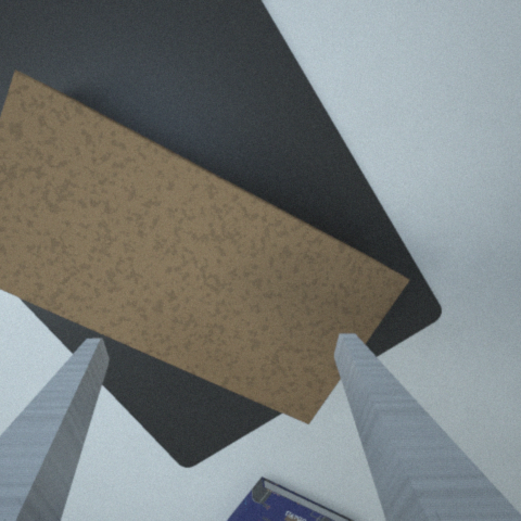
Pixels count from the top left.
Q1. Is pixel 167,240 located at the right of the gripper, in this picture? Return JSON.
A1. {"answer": false}

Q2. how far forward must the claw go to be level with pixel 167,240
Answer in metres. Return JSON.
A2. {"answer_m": 0.075}

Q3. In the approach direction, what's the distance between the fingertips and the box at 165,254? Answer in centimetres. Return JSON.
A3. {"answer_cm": 7.2}

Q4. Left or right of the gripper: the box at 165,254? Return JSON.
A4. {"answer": "left"}

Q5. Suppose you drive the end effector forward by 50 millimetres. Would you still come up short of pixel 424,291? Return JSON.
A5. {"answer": true}

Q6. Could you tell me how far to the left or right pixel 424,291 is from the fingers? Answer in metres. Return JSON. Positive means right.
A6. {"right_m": 0.160}

